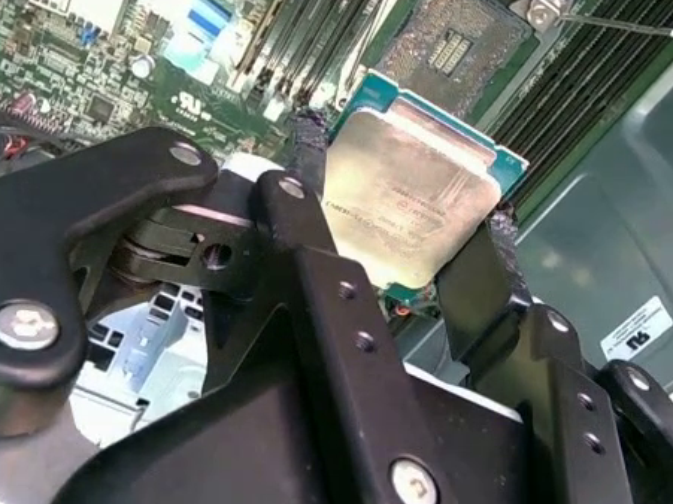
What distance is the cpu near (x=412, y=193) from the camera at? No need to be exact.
14 cm
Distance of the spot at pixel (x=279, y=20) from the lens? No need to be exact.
26 cm
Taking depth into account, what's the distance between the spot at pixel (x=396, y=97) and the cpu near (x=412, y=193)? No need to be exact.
2 cm
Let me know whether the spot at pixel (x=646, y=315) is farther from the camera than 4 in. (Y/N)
Y
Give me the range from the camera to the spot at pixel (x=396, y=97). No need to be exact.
13 cm
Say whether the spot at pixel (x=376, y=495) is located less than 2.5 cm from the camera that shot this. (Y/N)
N
